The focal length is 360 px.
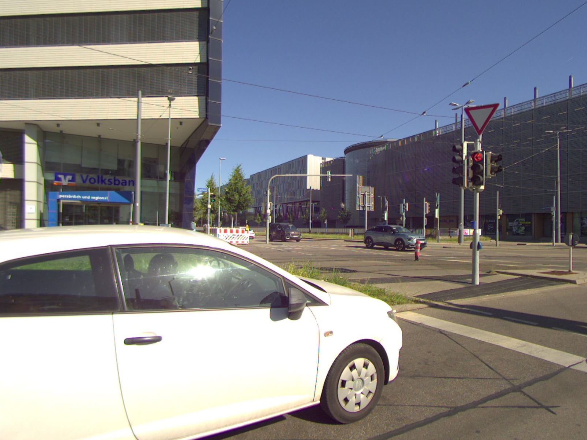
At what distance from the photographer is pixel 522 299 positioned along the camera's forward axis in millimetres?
6928

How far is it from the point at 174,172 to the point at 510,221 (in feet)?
192

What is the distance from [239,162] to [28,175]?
17426 millimetres

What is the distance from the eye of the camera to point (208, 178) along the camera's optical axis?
45172 mm

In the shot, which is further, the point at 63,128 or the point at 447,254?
the point at 63,128

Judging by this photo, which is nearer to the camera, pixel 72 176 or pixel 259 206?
pixel 259 206

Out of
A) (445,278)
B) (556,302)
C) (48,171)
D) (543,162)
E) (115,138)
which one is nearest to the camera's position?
(556,302)

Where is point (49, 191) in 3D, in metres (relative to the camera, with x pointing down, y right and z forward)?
(-2.07, -18.22, 27.40)

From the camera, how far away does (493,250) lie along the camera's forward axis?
793 inches

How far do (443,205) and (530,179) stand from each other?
18632 millimetres

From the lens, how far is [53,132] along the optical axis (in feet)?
98.1

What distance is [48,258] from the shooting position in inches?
76.0

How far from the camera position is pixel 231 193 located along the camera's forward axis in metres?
36.4

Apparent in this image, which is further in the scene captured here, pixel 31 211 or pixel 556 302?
pixel 31 211

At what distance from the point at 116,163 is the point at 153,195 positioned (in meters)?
4.46

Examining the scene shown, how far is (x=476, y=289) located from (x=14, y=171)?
33545 mm

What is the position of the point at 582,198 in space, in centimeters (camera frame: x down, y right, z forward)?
(-322, 4444, 5462)

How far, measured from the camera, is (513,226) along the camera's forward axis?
6420 cm

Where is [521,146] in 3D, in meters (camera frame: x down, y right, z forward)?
(-12.50, 40.66, 63.46)

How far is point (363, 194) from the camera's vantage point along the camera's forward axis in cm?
3453

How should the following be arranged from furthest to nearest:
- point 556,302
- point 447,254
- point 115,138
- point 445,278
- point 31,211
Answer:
point 115,138 > point 31,211 > point 447,254 > point 445,278 > point 556,302

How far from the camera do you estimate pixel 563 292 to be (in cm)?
770

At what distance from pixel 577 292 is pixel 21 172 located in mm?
34993
